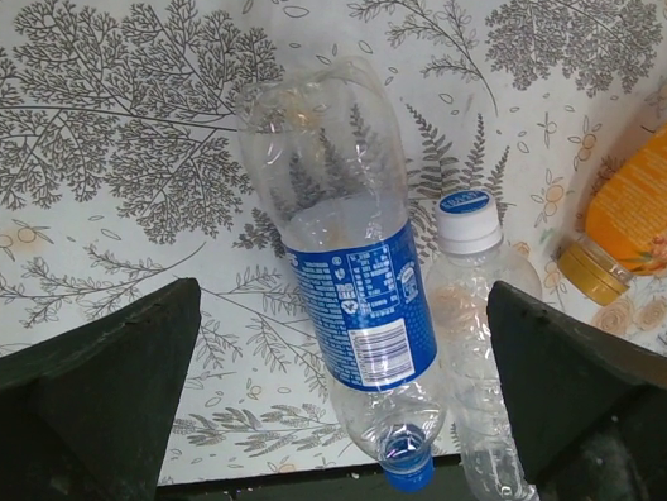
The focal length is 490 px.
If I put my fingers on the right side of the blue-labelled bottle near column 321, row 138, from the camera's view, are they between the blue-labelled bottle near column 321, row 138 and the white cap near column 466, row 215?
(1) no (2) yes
2
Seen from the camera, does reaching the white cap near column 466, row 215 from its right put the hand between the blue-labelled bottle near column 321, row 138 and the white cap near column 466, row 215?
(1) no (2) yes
1
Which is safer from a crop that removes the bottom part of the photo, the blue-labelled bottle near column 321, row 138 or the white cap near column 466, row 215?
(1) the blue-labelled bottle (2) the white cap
1
